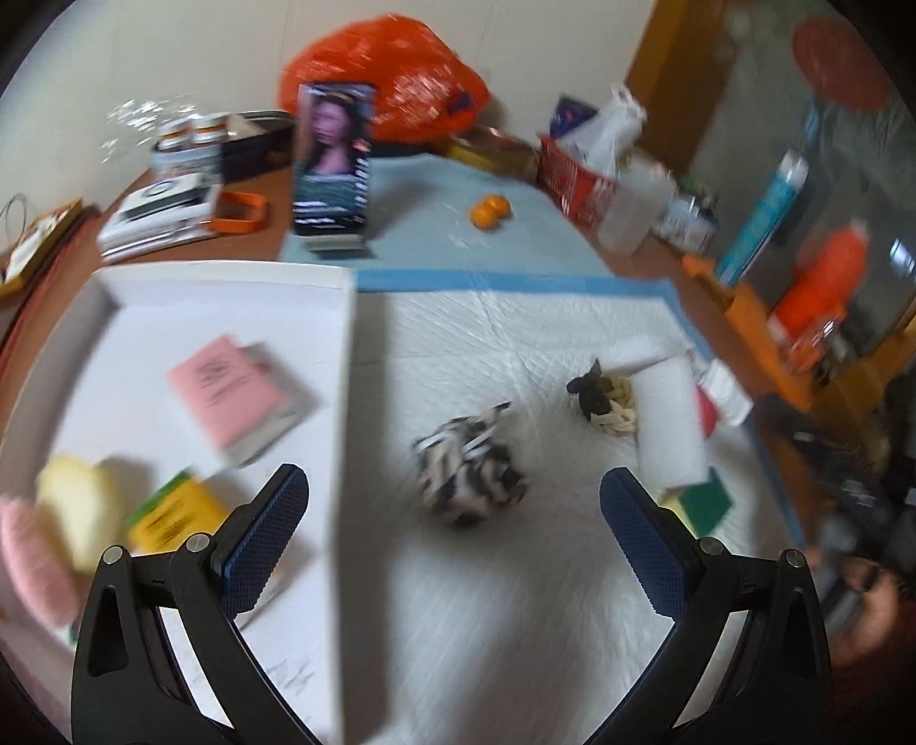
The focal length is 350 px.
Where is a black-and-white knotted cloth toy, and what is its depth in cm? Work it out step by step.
Location: (468, 478)
Opposite edges: (459, 416), (480, 521)
Size in the image = sqrt((480 - 459)^2 + (521 - 416)^2) = 107 px
True size ≈ 5.6 cm
Depth = focal length * true size / size in the image = 350 * 5.6 / 107 = 18.3 cm
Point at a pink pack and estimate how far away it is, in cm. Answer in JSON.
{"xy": [226, 390], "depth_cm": 16.4}
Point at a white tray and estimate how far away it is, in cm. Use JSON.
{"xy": [228, 278], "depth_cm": 22.0}
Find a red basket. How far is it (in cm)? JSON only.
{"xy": [579, 183], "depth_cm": 45.4}
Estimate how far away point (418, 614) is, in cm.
14.8
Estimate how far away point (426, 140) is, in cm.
42.5
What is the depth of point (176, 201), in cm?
24.4
